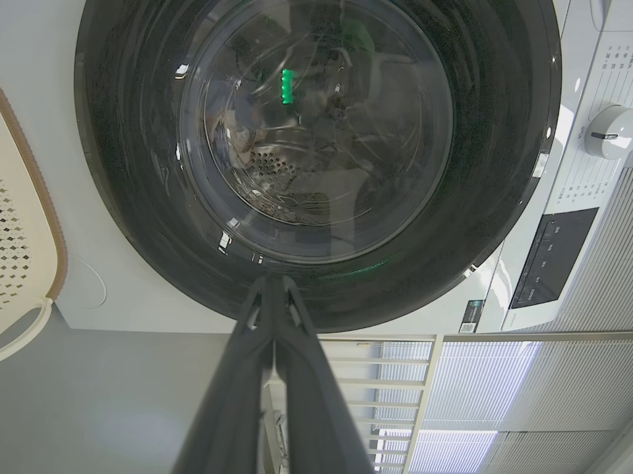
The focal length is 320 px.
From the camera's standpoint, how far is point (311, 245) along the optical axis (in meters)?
0.400

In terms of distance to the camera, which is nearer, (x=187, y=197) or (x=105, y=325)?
(x=187, y=197)

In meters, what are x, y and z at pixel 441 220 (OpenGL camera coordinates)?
(0.132, 0.018, -0.357)

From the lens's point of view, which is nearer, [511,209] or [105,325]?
[511,209]

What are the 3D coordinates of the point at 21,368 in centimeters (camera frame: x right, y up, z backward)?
(-43.3, -19.5, -41.7)

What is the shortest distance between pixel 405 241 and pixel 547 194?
0.511ft

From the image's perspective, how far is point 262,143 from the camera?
0.363m

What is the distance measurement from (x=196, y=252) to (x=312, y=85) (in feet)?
0.748

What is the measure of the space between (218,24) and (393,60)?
0.171 meters

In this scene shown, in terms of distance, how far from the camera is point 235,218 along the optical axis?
390 millimetres

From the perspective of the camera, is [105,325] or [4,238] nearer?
[4,238]

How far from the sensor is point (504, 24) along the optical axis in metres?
0.264

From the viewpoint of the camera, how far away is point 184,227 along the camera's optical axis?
35.4 centimetres

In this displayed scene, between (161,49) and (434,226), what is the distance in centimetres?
32.1

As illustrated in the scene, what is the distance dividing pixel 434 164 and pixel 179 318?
0.406 metres

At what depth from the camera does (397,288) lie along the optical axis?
0.382 metres

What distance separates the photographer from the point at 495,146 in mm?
317

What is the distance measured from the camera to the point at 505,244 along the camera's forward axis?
15.40 inches

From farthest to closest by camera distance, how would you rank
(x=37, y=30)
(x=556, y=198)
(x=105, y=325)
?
(x=105, y=325) > (x=556, y=198) > (x=37, y=30)

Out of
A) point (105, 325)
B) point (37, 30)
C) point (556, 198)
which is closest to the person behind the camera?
point (37, 30)

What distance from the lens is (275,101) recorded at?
0.341 meters

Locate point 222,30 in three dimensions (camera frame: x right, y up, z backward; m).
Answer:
(-0.089, 0.197, -0.289)

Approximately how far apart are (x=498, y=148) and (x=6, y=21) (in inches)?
19.64
